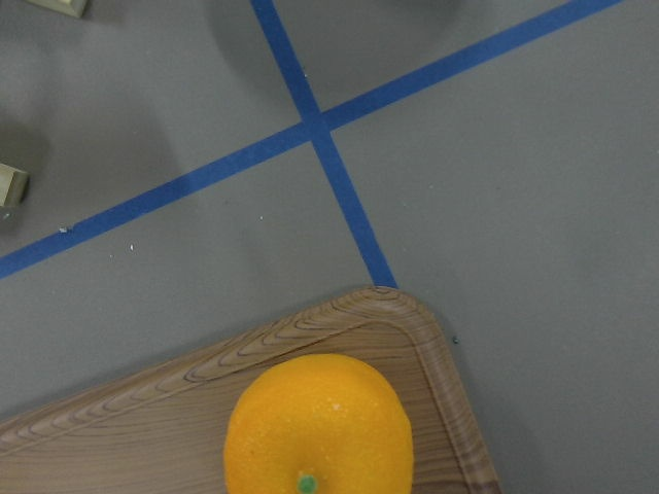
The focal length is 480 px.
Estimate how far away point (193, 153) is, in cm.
23.6
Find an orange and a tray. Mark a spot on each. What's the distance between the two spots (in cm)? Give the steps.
Orange: pixel (319, 426), depth ≈ 16.7 cm
Tray: pixel (142, 432), depth ≈ 22.3 cm
Offset in the image plane ≈ 8.7 cm
Depth offset = 22.3 - 16.7 = 5.6 cm
Total distance = √(offset in the image plane² + depth offset²) = √(8.7² + 5.6²) = 10.3 cm
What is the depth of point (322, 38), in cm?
23.3
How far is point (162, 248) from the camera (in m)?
0.24
